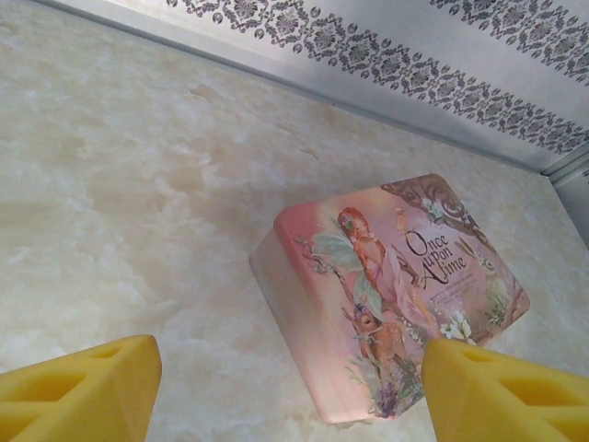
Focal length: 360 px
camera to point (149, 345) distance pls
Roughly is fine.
Measured from the camera, point (149, 345) is 9 cm away.
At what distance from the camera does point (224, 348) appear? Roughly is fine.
In camera coordinates, point (224, 348) has a depth of 31 cm.
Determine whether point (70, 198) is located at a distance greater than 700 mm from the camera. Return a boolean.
false
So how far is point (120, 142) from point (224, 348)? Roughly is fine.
The straight-line distance between point (120, 142) and point (224, 348) is 23 cm.
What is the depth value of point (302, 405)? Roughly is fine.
The camera sees point (302, 405) at a depth of 31 cm.
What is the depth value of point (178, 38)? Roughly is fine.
In camera coordinates, point (178, 38) has a depth of 50 cm.
